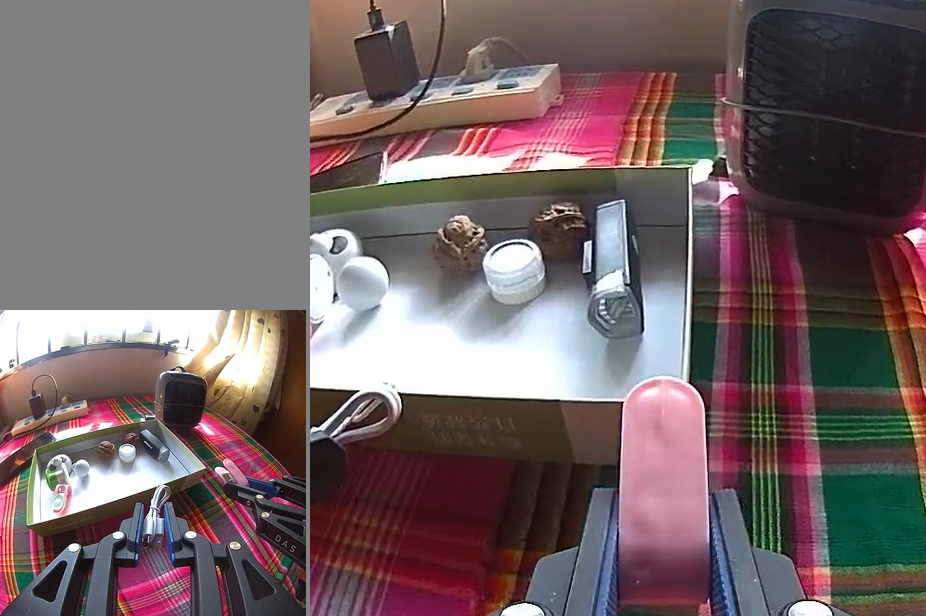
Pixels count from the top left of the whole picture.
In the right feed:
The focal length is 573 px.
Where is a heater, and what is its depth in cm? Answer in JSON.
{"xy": [843, 99], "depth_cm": 23.4}
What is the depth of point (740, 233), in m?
0.288
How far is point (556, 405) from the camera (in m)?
0.169
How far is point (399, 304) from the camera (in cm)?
25.7
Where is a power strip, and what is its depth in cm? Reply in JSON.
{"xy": [429, 103], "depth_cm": 41.1}
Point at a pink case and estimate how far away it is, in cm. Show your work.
Position in the image: (663, 484)
Endpoints: (620, 492), (707, 492)
Size in the image = 707 - 620 = 87 px
Actual size ≈ 1.7 cm
Distance = focal length * actual size / size in the image = 573 * 1.7 / 87 = 11.2 cm
